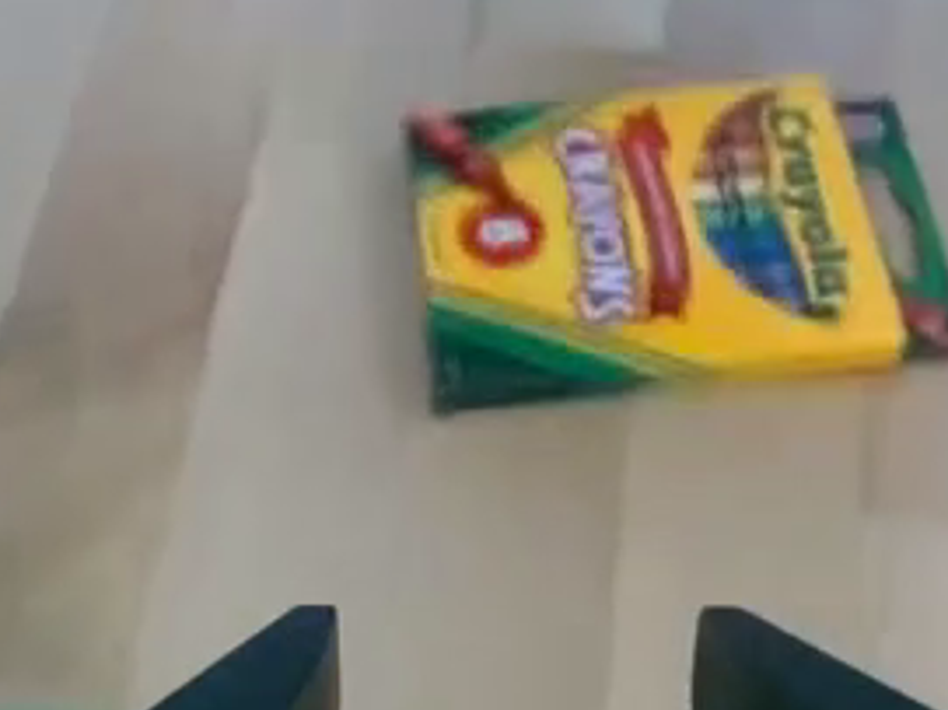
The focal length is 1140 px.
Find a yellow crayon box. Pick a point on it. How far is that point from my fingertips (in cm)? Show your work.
Where the fingertips would meet: pixel (514, 660), depth ≈ 11.0 cm
Yellow crayon box: pixel (645, 222), depth ≈ 24.4 cm
Forward = object depth - fingertip depth = 24.4 - 11.0 = 13.4 cm
Right of the fingertips ≈ 4.1 cm
Down from the fingertips ≈ -7.1 cm
Total distance = √(forward² + right² + down²) = √(13.4² + 4.1² + (-7.1)²) = 15.7 cm
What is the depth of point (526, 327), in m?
0.236
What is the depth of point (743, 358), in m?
0.232
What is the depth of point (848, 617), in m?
0.218
